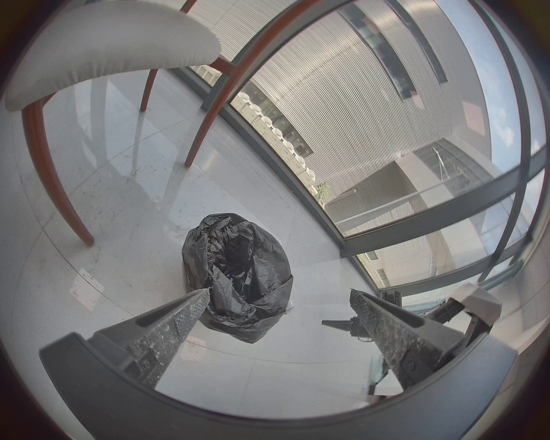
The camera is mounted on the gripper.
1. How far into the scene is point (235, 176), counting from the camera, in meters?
0.701 meters
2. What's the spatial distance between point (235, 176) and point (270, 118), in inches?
16.1 inches
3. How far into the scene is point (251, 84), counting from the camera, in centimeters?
62.3 centimeters
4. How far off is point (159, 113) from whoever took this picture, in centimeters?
46.2 centimeters
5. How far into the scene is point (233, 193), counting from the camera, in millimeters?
660 millimeters
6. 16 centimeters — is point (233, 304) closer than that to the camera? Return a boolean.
False
